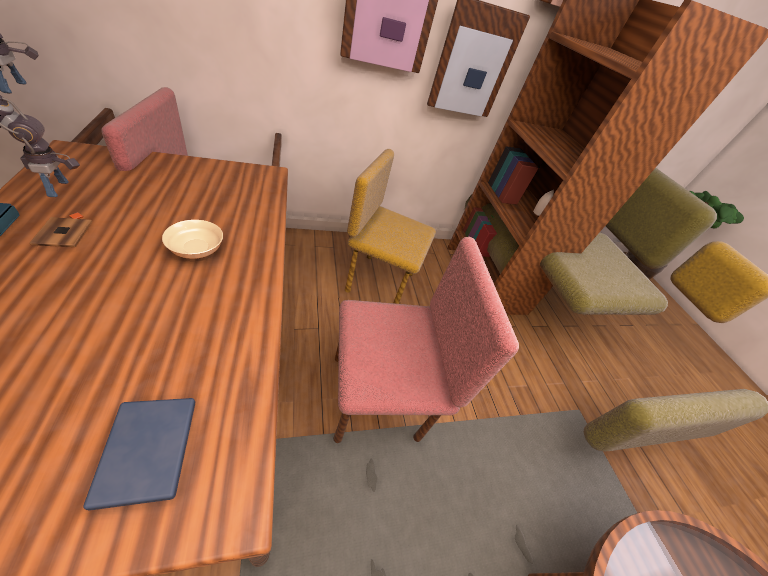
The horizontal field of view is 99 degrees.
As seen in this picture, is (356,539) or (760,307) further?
(760,307)

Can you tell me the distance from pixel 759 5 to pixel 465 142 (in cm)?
185.4

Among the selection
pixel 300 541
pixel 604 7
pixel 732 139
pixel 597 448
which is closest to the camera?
pixel 300 541

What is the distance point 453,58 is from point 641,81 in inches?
37.08

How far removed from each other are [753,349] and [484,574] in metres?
2.812

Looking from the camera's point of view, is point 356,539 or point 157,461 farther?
point 356,539

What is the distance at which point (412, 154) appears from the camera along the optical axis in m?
2.323

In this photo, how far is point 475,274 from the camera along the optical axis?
1.197 metres

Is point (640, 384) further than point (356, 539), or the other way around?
point (640, 384)

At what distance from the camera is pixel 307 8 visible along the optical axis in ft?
5.409

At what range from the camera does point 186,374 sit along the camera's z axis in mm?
890

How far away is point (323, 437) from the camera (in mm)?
1558

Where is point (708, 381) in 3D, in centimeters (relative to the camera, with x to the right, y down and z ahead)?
(239.4, 69.0, 242.2)

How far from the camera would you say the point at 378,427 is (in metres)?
1.660

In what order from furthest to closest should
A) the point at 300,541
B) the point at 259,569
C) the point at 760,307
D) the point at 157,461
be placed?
the point at 760,307 → the point at 300,541 → the point at 259,569 → the point at 157,461

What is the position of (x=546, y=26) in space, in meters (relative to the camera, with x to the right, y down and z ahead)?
(0.930, -1.497, 1.880)

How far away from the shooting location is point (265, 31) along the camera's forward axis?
66.45 inches

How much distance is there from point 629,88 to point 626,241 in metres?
1.535

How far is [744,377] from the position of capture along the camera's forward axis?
2.542 meters

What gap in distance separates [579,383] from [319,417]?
1674mm

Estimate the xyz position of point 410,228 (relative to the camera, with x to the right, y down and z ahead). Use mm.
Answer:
(171, -384, 2117)

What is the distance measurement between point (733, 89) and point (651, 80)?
189.8cm

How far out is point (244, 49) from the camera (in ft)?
5.669
